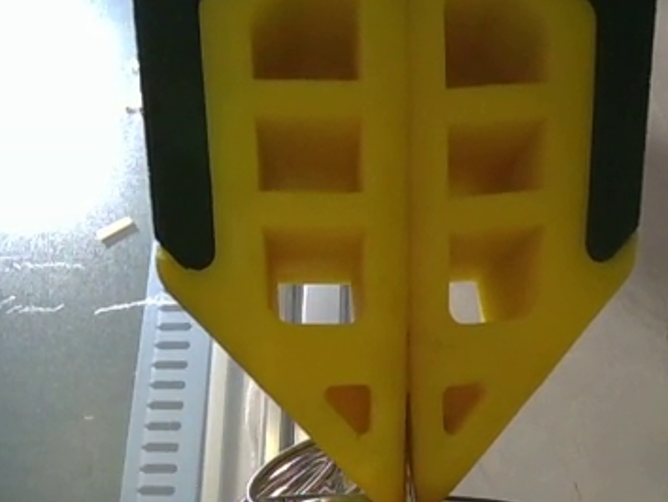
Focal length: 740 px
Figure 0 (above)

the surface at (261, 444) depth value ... 38.3 cm
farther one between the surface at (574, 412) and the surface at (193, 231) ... the surface at (574, 412)
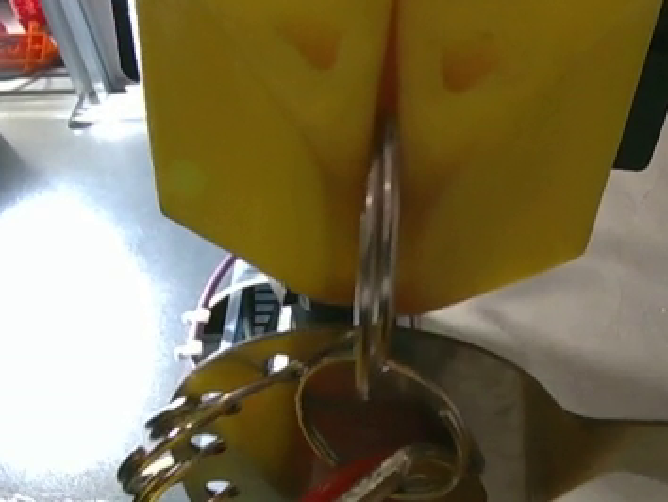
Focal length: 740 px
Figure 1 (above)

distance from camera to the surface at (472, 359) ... 7.4 cm
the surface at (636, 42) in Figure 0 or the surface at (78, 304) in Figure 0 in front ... the surface at (636, 42) in Figure 0
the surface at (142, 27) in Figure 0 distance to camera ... 7.1 cm
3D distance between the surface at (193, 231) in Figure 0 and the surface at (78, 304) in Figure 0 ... 37.7 cm
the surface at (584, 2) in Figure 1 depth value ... 6.2 cm
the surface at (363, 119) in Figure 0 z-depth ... 7.2 cm
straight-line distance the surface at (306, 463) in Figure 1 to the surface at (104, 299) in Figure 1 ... 49.2 cm
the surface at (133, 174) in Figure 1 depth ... 64.2 cm
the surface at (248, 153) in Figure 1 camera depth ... 6.3 cm
